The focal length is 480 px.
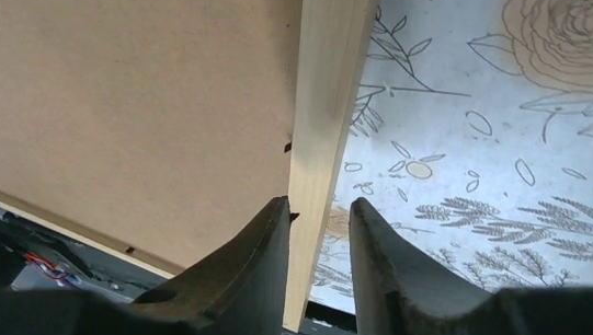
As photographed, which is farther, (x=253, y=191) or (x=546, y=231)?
(x=253, y=191)

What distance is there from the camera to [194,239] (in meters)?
0.287

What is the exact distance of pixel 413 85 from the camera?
0.442 ft

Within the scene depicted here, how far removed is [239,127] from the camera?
0.176 metres

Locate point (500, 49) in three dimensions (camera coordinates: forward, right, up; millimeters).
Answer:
(114, 51, 29)

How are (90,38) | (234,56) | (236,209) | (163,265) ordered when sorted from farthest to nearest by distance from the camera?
(163,265), (236,209), (90,38), (234,56)

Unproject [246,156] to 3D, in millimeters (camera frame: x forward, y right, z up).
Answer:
(190, -20, 5)

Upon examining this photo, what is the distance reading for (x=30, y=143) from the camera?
26.7 centimetres

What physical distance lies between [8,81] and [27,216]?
0.186 m

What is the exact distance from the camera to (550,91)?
0.118m

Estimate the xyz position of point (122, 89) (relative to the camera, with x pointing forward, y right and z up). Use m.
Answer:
(0.185, -0.067, 0.030)

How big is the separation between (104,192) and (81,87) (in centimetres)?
10.1

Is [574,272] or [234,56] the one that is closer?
[234,56]

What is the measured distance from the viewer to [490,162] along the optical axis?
147 mm

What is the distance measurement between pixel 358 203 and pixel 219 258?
5.2 cm

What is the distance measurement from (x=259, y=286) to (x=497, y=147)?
0.297ft

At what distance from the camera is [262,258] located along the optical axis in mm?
94

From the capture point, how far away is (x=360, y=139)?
0.164 m

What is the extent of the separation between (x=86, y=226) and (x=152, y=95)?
0.212 m

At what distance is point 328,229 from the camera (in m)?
0.227

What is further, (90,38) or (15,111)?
(15,111)

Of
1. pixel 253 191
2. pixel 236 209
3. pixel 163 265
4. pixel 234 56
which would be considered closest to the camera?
pixel 234 56

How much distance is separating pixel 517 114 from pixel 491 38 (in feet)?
0.087
